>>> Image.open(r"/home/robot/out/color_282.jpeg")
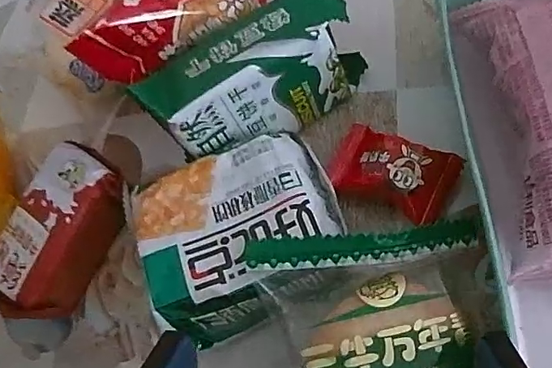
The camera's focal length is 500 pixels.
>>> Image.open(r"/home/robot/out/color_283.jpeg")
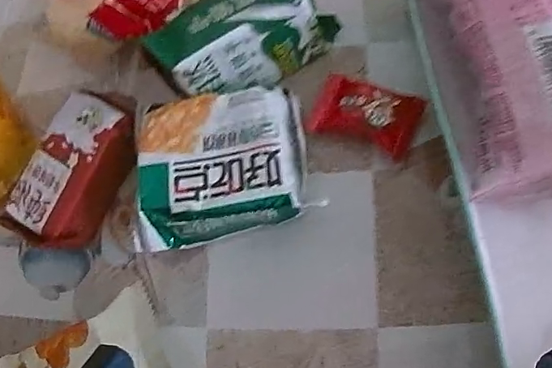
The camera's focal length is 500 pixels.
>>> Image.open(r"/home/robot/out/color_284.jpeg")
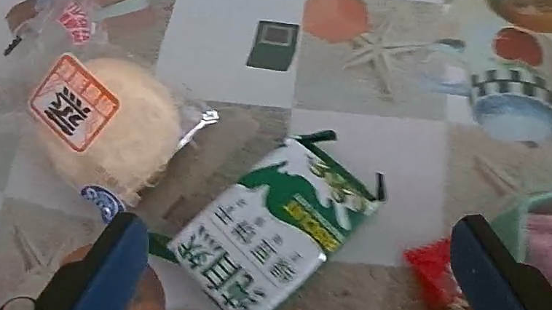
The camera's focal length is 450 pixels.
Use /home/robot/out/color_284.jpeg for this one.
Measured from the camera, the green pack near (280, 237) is 14 centimetres away.
